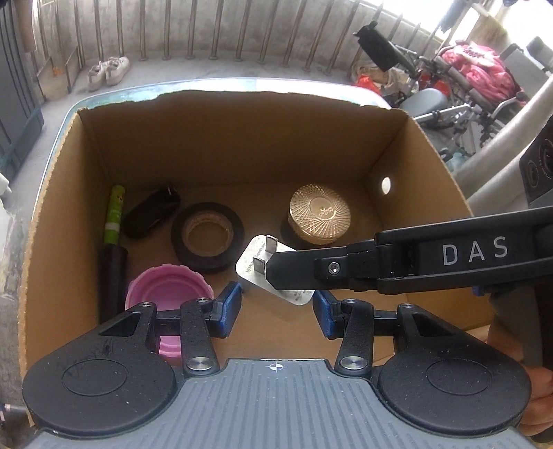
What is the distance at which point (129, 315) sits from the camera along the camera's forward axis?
8.3cm

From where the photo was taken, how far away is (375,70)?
1.17 metres

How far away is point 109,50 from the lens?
103.0 centimetres

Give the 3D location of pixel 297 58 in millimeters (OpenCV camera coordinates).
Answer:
(123, -1024, 1334)

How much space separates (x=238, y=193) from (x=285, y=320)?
13.2 cm

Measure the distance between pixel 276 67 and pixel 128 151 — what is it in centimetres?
143.3

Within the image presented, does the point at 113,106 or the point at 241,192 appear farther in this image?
the point at 241,192

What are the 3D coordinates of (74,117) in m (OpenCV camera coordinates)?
(-0.154, -0.083, 0.138)

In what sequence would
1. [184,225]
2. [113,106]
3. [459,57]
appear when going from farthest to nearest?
[459,57] → [184,225] → [113,106]

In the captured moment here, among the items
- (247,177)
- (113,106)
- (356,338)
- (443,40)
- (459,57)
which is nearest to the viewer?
(356,338)

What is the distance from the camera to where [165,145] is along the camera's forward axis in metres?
0.20

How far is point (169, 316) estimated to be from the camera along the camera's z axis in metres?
0.09

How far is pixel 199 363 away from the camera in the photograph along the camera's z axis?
62 millimetres

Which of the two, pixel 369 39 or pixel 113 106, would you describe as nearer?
pixel 113 106

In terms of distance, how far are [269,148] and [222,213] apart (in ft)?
0.24

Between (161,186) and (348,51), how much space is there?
1564 mm

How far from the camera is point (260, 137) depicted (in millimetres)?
220

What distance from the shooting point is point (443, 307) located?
0.600 ft

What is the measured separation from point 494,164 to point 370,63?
100.9 cm

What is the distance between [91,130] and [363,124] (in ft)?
0.79

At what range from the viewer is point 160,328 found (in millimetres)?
91

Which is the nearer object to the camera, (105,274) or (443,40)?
(105,274)

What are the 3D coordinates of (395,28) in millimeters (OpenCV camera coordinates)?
(697, -1175, 1082)
